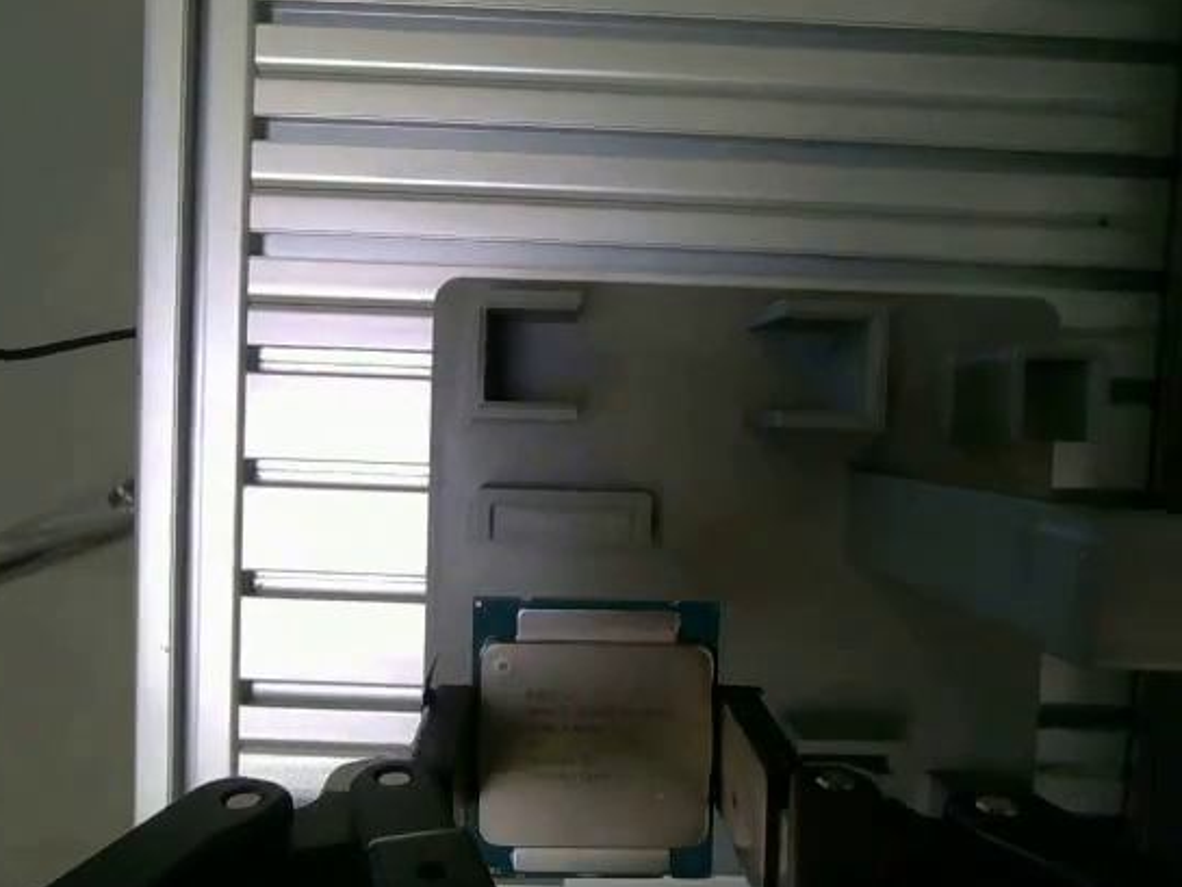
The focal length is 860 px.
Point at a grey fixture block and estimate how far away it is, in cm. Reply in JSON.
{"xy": [1111, 586], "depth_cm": 15.9}
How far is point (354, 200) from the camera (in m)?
0.298
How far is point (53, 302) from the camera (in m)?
1.146
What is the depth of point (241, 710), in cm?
30.7
